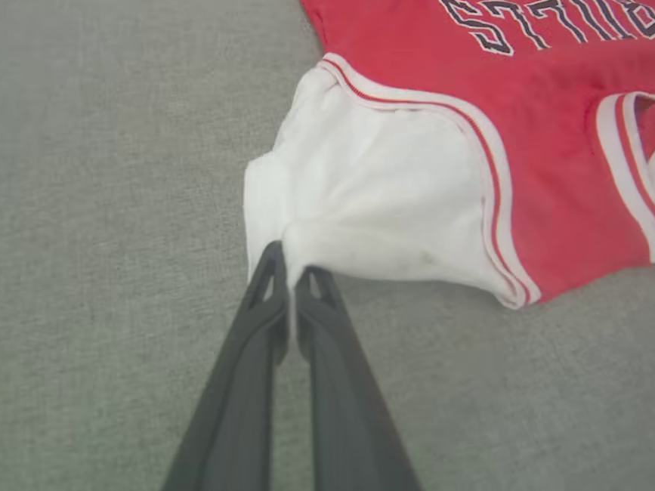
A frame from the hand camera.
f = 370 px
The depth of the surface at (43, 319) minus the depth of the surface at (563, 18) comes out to -100 mm.
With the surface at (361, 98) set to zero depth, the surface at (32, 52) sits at 40 mm.
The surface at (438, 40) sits 231 mm from the camera.
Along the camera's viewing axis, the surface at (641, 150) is 194 mm out.
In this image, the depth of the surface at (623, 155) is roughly 193 mm.
